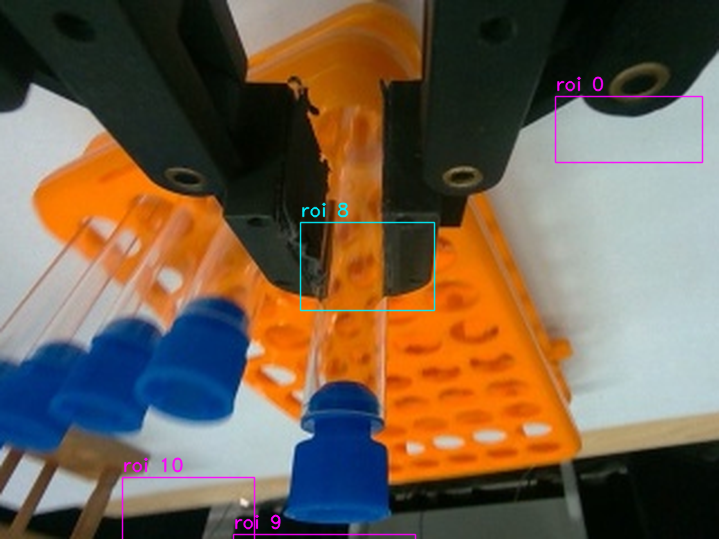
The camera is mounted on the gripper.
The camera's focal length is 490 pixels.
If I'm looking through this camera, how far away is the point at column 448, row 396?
8.7 in
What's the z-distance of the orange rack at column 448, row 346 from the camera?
7.4 in
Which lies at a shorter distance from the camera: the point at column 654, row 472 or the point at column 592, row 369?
the point at column 592, row 369
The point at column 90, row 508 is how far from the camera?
15.5 in
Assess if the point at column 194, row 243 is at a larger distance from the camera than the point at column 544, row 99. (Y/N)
Y
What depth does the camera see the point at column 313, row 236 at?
3.4 in
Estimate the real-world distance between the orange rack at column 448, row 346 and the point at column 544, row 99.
5.2 in
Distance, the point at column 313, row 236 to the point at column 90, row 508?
16.3 in
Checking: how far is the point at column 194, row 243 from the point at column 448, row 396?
5.6 in
